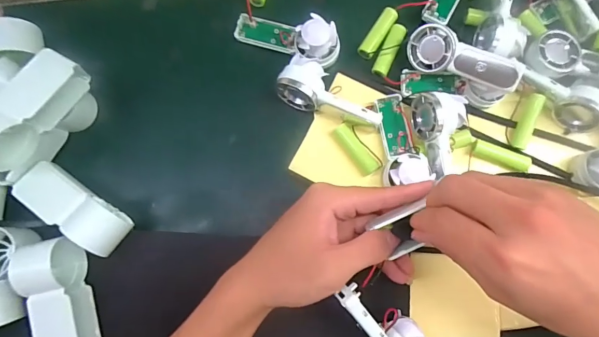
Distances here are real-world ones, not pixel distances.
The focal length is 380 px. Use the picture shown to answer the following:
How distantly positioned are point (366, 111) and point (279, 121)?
0.255 ft

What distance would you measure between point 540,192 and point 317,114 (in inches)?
7.71

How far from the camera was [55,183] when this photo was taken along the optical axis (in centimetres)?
31.1

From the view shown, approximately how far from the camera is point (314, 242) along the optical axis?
24.6cm

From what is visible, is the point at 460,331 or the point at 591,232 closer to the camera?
the point at 591,232

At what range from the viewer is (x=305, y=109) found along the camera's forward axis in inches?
13.16

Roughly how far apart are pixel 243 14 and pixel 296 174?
152mm

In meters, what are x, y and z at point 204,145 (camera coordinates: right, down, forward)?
(-0.083, -0.020, 0.344)

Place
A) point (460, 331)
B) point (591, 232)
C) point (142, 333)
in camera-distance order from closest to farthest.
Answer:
point (591, 232) → point (460, 331) → point (142, 333)

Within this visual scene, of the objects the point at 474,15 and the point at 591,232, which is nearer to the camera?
the point at 591,232

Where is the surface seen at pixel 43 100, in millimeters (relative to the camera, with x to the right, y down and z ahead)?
(-186, -50, 295)

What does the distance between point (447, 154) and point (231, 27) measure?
221 millimetres

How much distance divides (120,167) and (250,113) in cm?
12.1

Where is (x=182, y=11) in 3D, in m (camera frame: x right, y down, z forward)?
(-0.105, -0.143, 0.353)

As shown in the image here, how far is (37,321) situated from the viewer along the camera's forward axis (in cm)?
29.3

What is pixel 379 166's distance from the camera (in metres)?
0.322

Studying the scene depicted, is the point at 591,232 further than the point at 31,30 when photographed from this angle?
No

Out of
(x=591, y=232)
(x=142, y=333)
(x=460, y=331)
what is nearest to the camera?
(x=591, y=232)

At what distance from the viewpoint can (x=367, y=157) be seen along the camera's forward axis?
32.3 cm

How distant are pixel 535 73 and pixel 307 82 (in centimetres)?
19.8

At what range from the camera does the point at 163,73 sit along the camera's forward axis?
351 millimetres

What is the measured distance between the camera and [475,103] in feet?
1.054

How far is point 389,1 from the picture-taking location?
35.4cm
